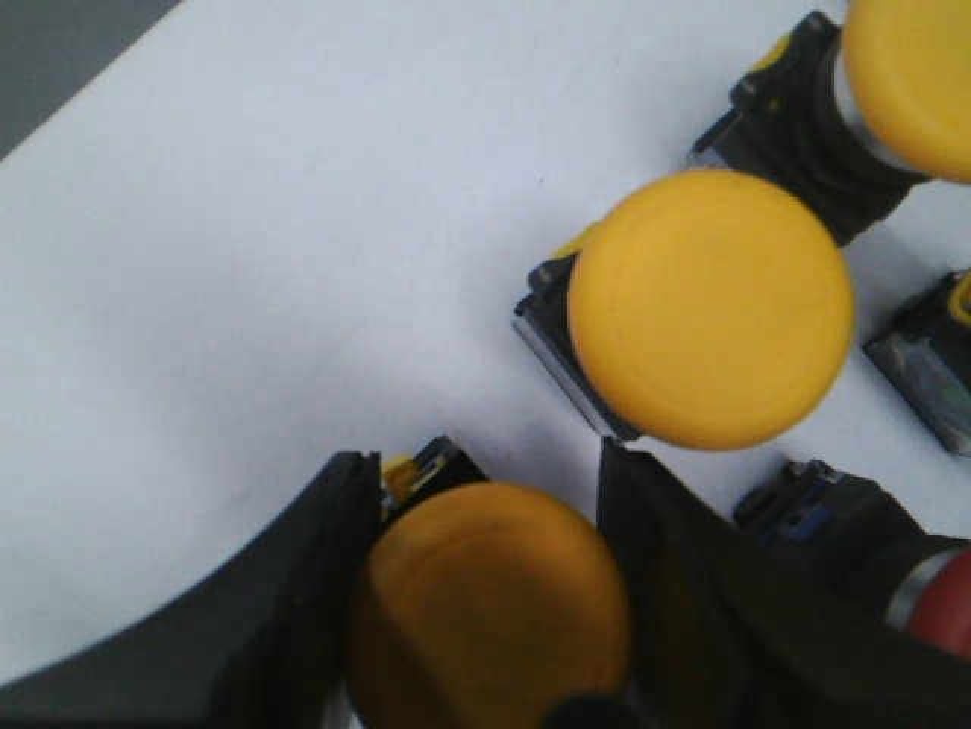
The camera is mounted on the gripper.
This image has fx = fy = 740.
If the camera's axes are x right, y up, z backward, what are the coordinates of the yellow button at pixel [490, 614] relative to the camera, in inches?

(0.0, -1.5, -3.9)

